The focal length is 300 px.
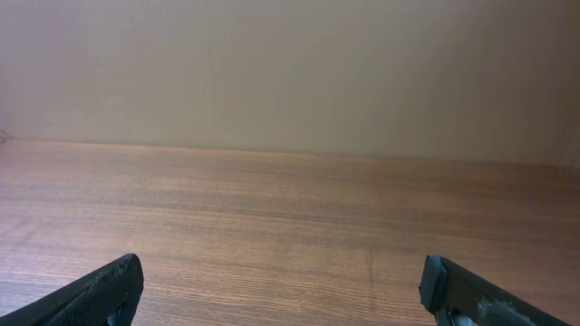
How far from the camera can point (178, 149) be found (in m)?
0.642

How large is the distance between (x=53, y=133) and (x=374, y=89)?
2.394 feet

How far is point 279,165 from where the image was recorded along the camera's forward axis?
57.9cm

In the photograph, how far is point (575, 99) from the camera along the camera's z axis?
1.724 feet

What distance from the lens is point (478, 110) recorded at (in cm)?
55.4

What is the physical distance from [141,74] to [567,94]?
80.6cm

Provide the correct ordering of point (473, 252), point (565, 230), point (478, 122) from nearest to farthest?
point (473, 252)
point (565, 230)
point (478, 122)

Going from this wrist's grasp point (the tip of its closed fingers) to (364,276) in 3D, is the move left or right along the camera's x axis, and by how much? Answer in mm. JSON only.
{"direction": "right", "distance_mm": 87}

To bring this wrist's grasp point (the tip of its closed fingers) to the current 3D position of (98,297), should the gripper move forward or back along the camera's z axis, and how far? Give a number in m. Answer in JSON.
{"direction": "back", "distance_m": 0.023}

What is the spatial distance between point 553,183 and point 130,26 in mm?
829

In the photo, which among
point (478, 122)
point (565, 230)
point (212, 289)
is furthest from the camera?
point (478, 122)

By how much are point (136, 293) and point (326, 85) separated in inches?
20.71

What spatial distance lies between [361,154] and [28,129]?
30.34 inches

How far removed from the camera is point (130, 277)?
0.087 m

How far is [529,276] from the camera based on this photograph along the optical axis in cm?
32.7

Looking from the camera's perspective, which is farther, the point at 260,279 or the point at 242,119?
the point at 242,119

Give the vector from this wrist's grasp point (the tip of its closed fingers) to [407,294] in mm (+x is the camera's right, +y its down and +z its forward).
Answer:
(126, 104, 210)

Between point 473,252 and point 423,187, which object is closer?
point 473,252

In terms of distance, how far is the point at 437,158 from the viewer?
1.990 ft

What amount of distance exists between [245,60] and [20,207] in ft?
1.432

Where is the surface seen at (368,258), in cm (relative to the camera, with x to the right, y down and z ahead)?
(9.8, 11.6, 35.2)

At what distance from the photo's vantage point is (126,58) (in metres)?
0.586

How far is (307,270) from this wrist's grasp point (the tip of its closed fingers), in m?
0.257

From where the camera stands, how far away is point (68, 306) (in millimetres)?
62

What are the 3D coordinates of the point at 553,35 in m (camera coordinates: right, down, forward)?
(0.443, -0.211, 0.485)

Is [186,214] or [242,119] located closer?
[186,214]

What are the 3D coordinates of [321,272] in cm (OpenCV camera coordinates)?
(3.9, 12.5, 33.3)
